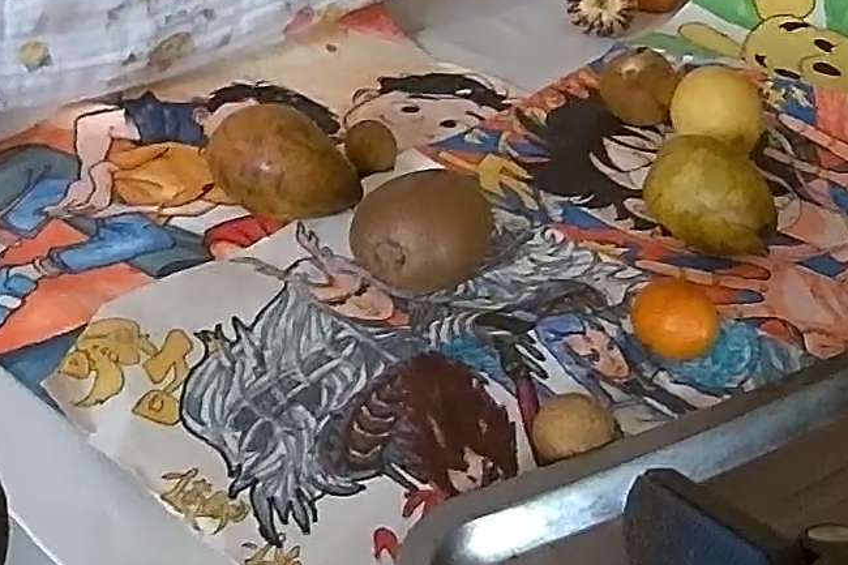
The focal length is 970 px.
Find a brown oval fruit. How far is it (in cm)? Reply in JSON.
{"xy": [279, 162], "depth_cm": 42.9}
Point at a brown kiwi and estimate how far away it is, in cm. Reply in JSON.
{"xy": [420, 231], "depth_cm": 39.1}
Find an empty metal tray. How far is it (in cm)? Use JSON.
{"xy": [570, 512], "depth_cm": 30.0}
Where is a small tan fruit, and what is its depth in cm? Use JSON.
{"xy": [573, 427], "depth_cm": 31.9}
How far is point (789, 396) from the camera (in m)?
0.337
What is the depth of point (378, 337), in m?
0.381
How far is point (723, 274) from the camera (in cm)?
43.6
